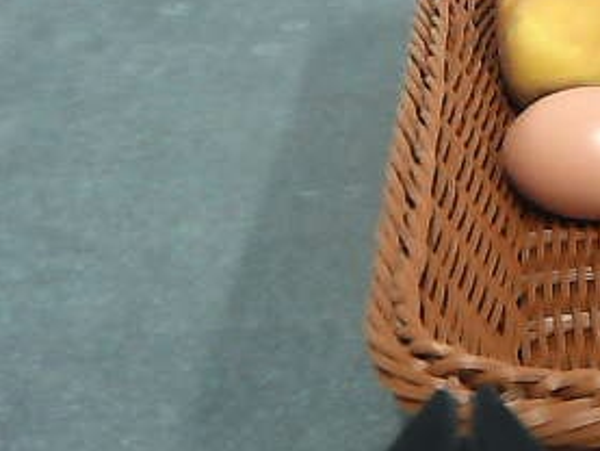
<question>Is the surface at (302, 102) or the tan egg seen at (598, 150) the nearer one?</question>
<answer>I'd say the tan egg seen at (598, 150).</answer>
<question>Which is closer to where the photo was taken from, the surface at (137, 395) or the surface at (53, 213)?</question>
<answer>Pretty sure it's the surface at (137, 395).</answer>
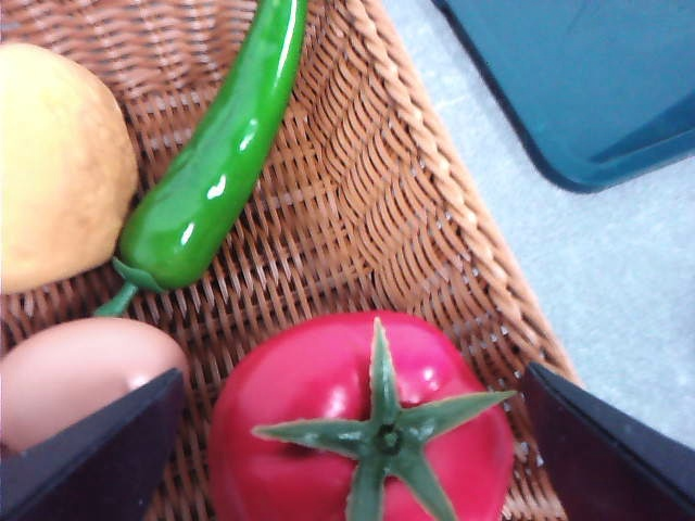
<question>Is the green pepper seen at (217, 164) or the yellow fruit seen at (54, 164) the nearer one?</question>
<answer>I'd say the yellow fruit.</answer>
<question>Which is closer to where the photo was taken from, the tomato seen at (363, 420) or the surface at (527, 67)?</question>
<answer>Pretty sure it's the tomato seen at (363, 420).</answer>
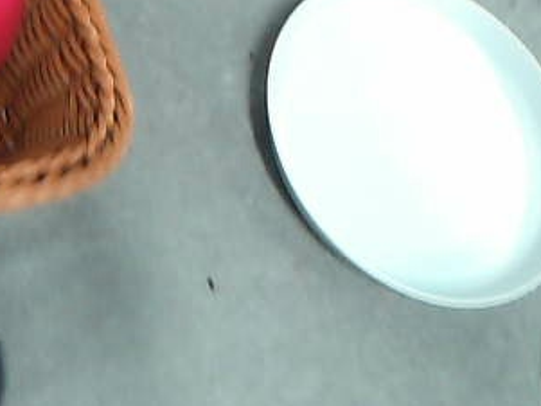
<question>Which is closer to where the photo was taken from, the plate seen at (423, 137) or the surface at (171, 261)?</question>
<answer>Pretty sure it's the surface at (171, 261).</answer>
